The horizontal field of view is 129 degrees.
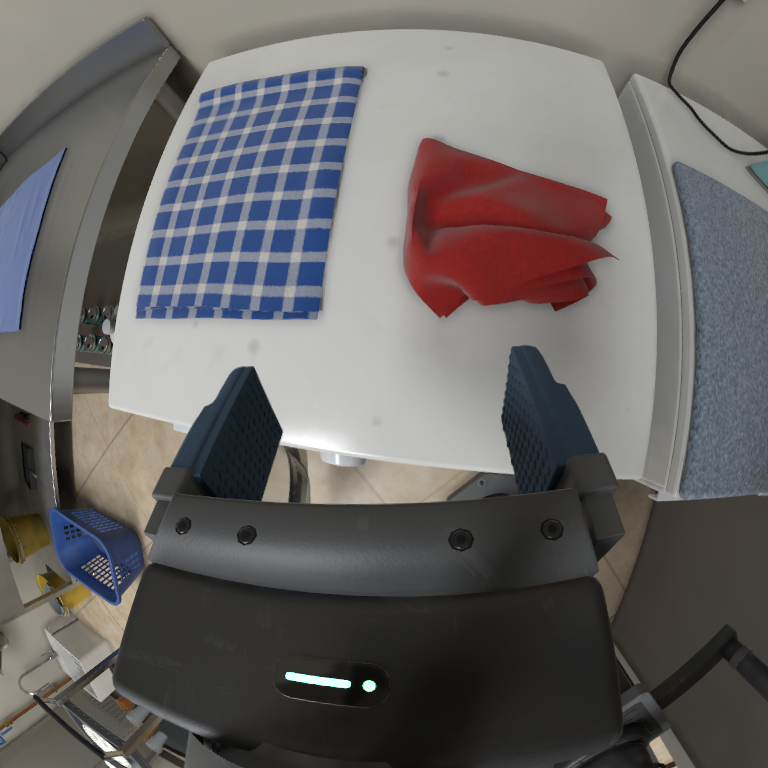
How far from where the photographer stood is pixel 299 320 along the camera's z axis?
0.293m

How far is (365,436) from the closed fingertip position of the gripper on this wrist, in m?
0.160

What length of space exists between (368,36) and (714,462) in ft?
2.154

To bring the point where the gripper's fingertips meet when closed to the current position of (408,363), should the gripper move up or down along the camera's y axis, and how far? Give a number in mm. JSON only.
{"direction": "up", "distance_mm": 21}

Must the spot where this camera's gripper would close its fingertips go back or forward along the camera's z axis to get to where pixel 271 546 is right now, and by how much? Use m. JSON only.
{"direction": "back", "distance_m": 0.071}

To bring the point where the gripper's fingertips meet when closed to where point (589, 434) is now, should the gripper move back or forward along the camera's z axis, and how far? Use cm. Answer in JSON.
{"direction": "back", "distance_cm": 5.3}

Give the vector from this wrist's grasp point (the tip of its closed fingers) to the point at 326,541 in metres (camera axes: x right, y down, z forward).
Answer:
(-0.011, 0.026, -0.071)

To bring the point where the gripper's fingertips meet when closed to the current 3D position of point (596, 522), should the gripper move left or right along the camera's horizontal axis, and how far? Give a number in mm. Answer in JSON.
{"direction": "right", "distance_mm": 47}

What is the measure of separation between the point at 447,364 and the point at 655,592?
1.360m

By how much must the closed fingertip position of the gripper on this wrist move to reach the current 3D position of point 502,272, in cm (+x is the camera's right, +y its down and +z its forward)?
(9.1, -8.9, 11.0)

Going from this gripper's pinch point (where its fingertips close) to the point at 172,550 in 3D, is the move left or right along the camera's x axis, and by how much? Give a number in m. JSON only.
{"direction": "left", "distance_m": 0.047}

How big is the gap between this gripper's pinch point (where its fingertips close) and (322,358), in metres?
0.170

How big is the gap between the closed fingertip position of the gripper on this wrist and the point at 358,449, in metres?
0.165

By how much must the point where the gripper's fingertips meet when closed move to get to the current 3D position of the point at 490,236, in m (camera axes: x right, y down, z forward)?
(0.081, -0.116, 0.104)

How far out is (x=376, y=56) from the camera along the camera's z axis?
0.945 feet

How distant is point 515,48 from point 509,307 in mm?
377

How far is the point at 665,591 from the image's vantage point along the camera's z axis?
76.9 centimetres

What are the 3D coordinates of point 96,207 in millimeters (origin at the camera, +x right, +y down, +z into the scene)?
(-387, -238, 301)

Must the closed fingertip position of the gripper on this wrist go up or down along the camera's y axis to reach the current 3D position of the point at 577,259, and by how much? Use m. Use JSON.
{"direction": "up", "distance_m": 0.098}

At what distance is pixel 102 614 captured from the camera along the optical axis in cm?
135.2
